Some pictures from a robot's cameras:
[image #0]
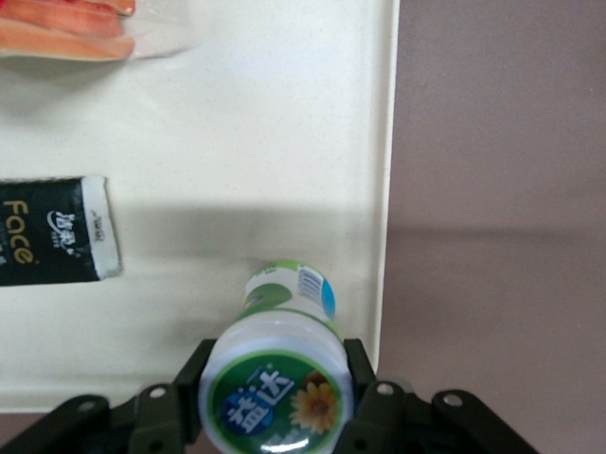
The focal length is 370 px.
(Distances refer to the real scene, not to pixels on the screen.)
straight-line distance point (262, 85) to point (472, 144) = 0.120 metres.
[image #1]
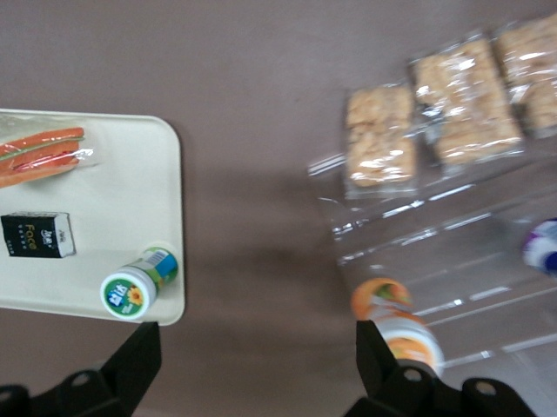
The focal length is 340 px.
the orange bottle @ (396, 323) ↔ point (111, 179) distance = 0.354 metres.
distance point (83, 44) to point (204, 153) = 0.179 metres.
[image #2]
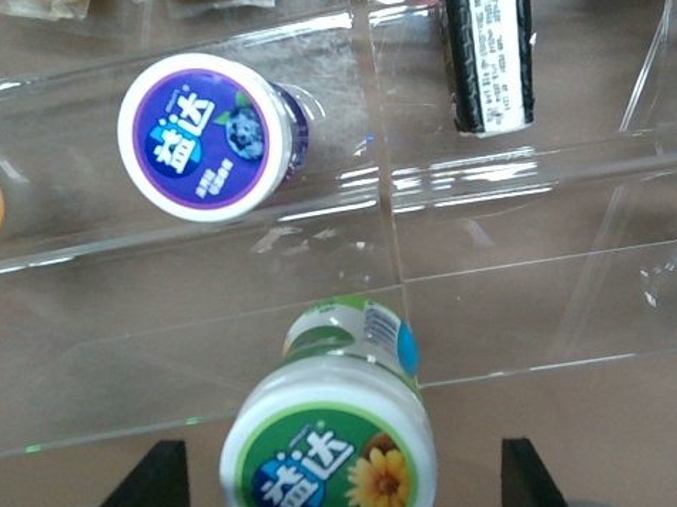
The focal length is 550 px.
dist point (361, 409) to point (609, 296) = 0.278 metres.
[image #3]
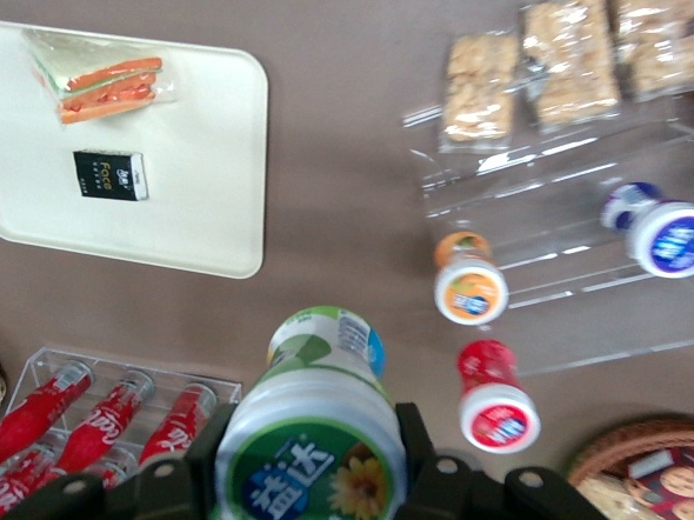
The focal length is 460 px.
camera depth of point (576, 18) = 0.395 metres.
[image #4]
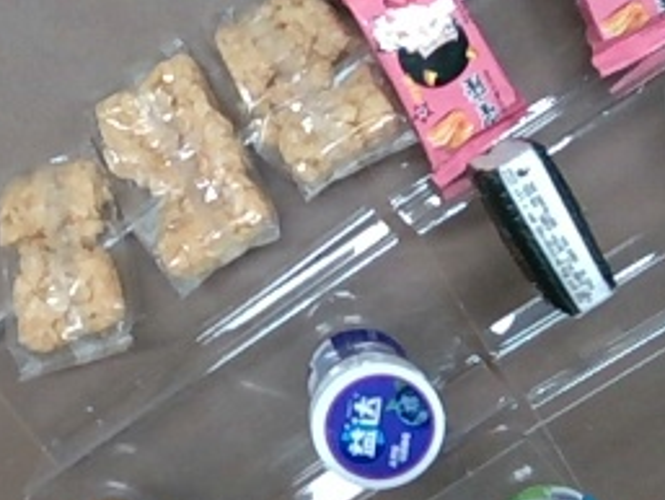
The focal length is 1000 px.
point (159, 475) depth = 0.579 metres.
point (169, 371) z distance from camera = 0.572 metres.
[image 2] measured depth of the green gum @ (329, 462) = 0.136 metres.
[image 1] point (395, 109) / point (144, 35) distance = 0.278 metres.
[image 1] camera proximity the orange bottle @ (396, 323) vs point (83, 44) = The orange bottle @ (396, 323).
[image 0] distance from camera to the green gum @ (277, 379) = 0.123 metres.
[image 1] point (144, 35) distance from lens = 0.361 metres.
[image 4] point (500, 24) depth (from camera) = 0.561 metres.
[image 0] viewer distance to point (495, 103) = 0.198 metres.
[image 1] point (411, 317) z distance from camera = 0.244 metres.
